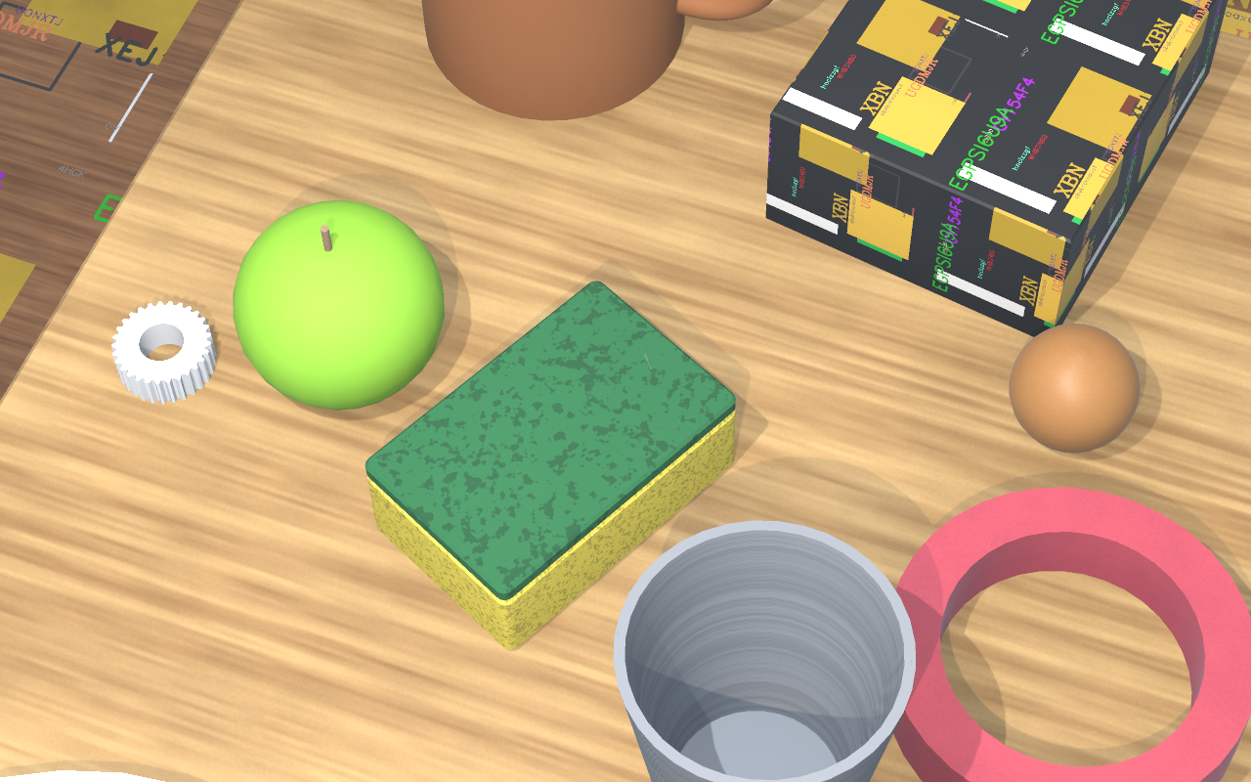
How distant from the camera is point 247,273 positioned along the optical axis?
2.673 ft

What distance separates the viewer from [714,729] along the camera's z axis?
2.558ft

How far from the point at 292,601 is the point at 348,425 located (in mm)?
64

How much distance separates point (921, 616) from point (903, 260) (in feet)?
0.45

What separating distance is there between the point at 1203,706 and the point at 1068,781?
4.6 cm

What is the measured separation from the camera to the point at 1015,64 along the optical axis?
84.5 centimetres

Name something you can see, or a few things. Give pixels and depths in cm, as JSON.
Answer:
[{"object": "cup", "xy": [763, 658], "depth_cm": 76.2}]

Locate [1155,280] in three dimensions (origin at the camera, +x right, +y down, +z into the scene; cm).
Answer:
(17.2, -3.6, 86.8)

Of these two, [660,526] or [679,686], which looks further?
[660,526]

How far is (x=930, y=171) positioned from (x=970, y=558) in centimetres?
12.3

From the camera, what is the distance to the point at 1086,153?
0.83 meters

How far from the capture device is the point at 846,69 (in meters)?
0.84

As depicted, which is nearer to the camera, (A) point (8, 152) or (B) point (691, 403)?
(B) point (691, 403)

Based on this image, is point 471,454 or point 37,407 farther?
point 37,407

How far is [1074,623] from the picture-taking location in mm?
801

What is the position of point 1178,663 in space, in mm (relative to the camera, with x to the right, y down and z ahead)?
(164, 81, 793)

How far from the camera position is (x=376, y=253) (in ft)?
2.65

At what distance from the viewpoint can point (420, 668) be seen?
797 millimetres
